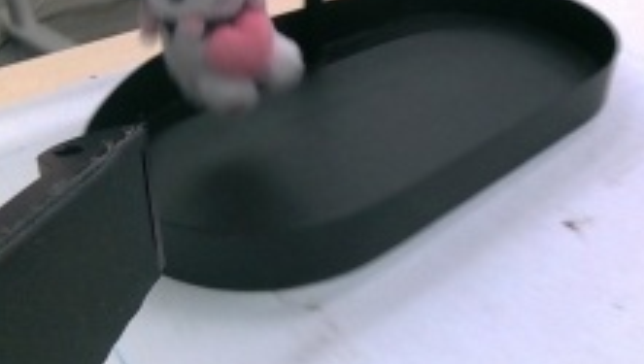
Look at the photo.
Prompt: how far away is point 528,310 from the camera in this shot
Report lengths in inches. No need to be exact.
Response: 9 in

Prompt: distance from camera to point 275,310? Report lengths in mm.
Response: 236 mm

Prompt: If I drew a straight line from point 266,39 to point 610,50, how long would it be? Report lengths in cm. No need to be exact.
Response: 20 cm

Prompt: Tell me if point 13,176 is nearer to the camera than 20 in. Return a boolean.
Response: true

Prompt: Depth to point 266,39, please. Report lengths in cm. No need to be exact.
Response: 27 cm

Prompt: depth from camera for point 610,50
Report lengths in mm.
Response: 339 mm

